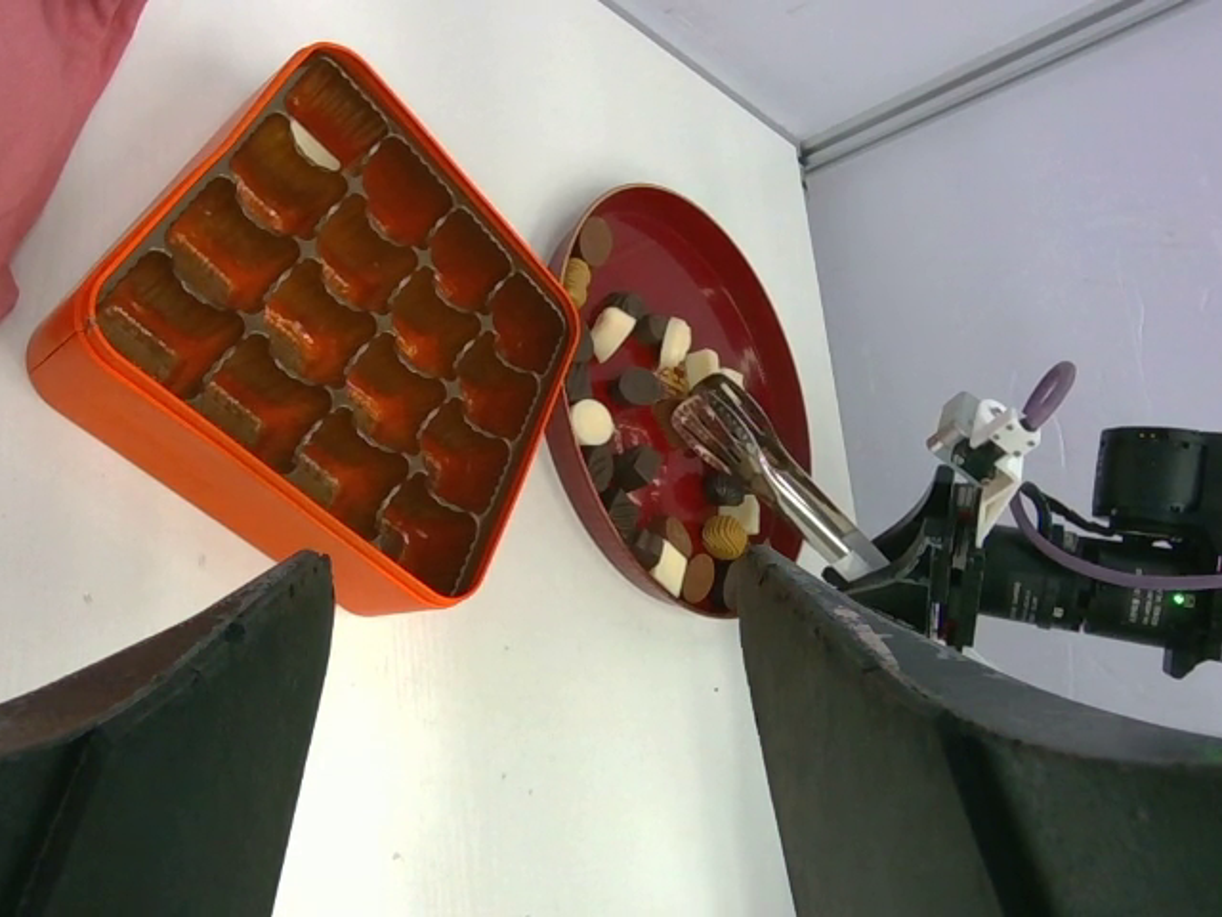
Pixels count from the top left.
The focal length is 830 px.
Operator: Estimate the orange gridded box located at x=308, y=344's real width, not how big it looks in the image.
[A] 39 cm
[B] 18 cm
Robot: B
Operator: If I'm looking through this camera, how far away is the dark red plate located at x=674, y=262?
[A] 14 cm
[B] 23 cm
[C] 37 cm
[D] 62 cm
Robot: D
